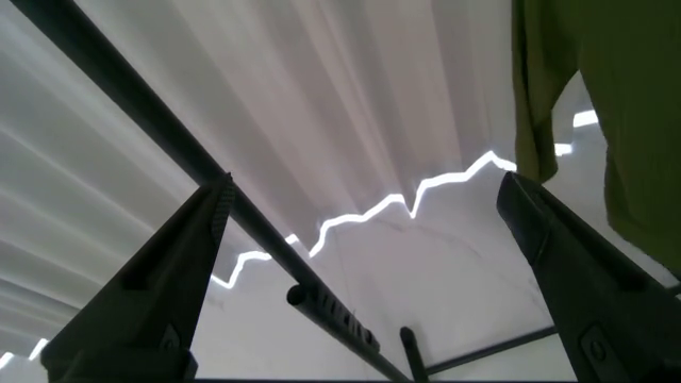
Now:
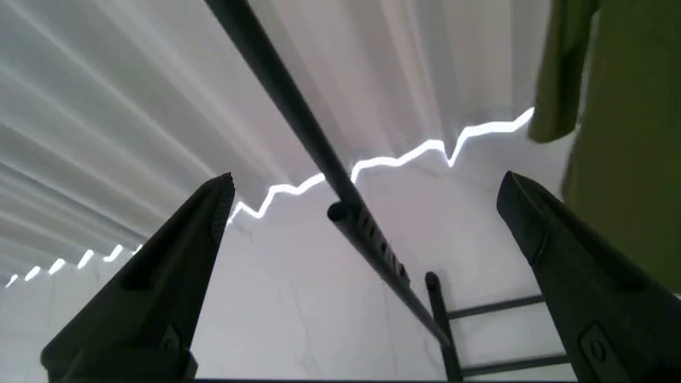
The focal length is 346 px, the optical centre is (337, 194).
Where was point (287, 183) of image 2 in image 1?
[256, 249]
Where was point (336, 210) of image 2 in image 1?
[295, 294]
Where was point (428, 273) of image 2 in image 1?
[402, 329]
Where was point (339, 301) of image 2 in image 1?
[318, 368]
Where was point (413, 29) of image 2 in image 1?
[361, 99]
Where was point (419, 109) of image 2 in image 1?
[377, 167]
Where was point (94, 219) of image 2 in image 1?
[50, 307]
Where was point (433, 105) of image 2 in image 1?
[389, 163]
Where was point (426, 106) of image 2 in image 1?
[383, 165]
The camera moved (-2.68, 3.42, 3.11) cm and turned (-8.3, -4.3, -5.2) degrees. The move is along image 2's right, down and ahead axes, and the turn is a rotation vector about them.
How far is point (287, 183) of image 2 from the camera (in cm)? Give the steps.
Match in image 1: (256, 249)
Lens distortion: small
Without the rotation = (256, 249) rotated by (8.3, 4.3, 5.2) degrees = (281, 192)
Parallax in y = 192 − 183 = 9 px, too small to triangulate
Depth ≈ 141.3 cm
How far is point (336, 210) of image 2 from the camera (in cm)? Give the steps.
Match in image 1: (295, 294)
Lens distortion: small
Without the rotation = (295, 294) rotated by (8.3, 4.3, 5.2) degrees = (316, 238)
Parallax in y = 238 − 210 = 28 px
Pixels from centre = 238 − 194 = 44 px
Depth = (focal length × move down − pixels from centre × move ahead) / parallax = (346 × 3.42 − 44 × 3.11) / 28 = (1183.32 − 136.84) / 28 = 1046.48 / 28 = 37.4 cm
